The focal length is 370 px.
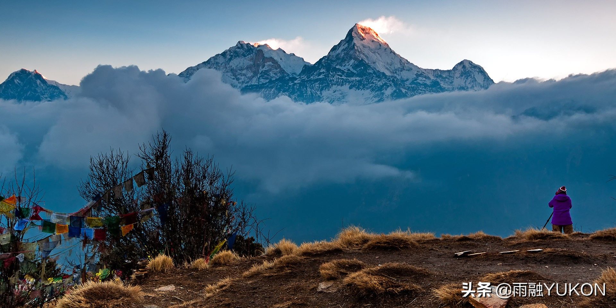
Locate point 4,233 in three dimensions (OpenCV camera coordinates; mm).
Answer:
(-7168, 1867, 8672)

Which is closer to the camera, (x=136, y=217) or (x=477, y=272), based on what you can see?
(x=477, y=272)

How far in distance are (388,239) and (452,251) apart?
162 cm

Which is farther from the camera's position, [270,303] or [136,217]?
[136,217]

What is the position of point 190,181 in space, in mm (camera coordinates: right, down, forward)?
(-4261, 982, 13312)

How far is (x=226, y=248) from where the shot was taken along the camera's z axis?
13.3 m

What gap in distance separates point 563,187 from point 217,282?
34.2 feet

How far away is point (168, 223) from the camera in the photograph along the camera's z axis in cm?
1230

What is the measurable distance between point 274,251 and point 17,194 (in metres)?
6.69

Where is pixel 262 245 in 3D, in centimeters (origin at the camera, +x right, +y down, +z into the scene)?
(-165, 333, 1341)

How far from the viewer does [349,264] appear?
7273 millimetres

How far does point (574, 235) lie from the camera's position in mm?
10406

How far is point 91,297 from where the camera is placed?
6090 mm

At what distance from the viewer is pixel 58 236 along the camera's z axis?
10219 mm

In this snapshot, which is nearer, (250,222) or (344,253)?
(344,253)

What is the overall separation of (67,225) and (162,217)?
278 cm

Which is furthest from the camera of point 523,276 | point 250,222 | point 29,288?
point 250,222

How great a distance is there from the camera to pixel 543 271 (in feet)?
20.5

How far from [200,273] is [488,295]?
6376 mm

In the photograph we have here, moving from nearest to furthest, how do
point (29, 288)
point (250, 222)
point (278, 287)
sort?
point (278, 287) → point (29, 288) → point (250, 222)

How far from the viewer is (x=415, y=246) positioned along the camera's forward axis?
31.1ft

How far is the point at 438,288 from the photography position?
5.59m

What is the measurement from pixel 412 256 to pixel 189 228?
720cm
